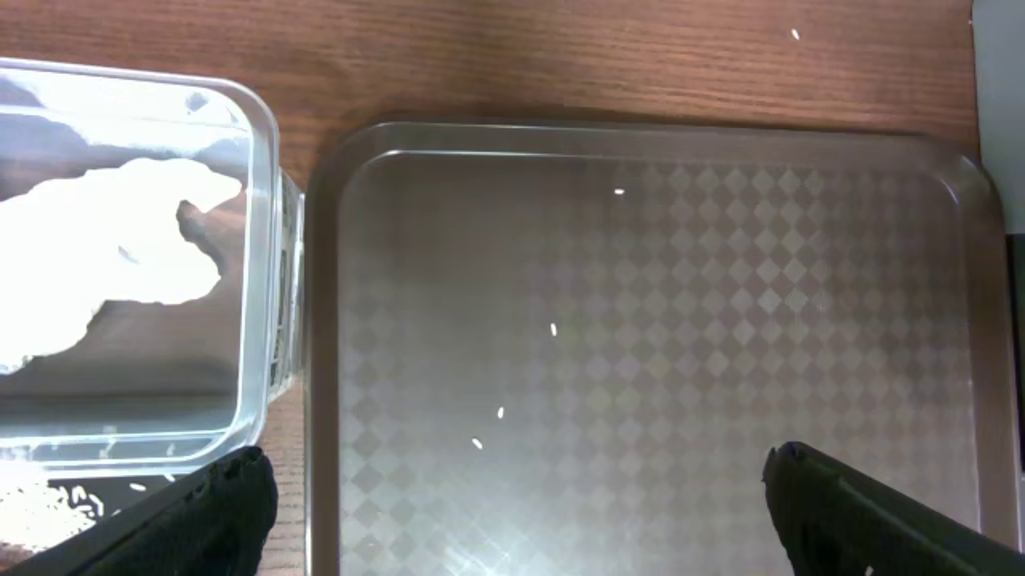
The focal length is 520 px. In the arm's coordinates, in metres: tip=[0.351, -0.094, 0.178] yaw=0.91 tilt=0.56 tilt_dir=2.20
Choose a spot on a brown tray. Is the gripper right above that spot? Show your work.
Brown tray: pixel (695, 295)
Going straight down, the gripper lands at: (454, 378)
Error right in the image ≈ 0.137 m
Error up in the image ≈ 0.047 m
Image right, in the arm's axes = (cos(yaw), sin(yaw)) = (cos(0.91), sin(0.91)) = (0.614, 0.790)
Image up, in the arm's axes = (-sin(yaw), cos(yaw)) = (-0.790, 0.614)
Move = error right * image right + error up * image up = 0.137 * (0.614, 0.790) + 0.047 * (-0.790, 0.614) = (0.047, 0.137) m
Goal = tip + move = (0.351, -0.094) + (0.047, 0.137) = (0.398, 0.043) m
Distance to move = sqrt(0.047^2 + 0.137^2) = 0.145 m
Lined up (within 0.02 m)? 0.145 >= 0.02, so no
